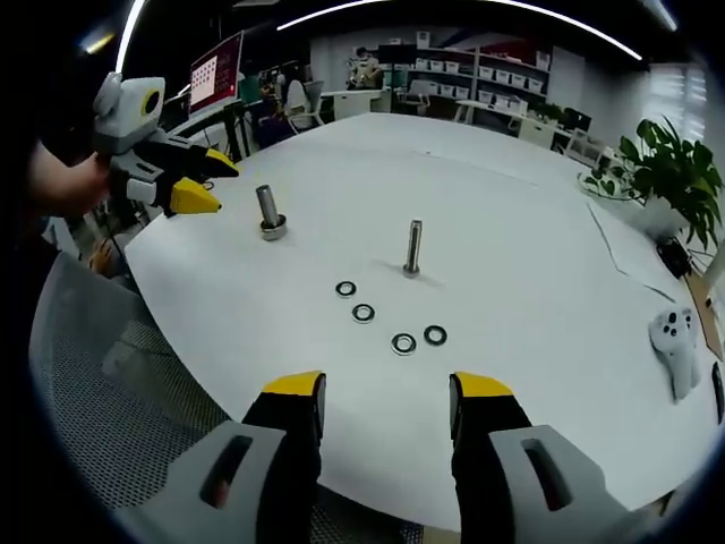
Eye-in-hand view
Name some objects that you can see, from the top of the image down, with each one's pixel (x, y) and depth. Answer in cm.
white office chair: [313, 90]; 184.0 cm
white storage bin: [461, 92]; 381.6 cm
white storage bin: [485, 98]; 364.1 cm
metal bolt: [410, 266]; 23.1 cm
metal washer: [344, 289]; 22.5 cm

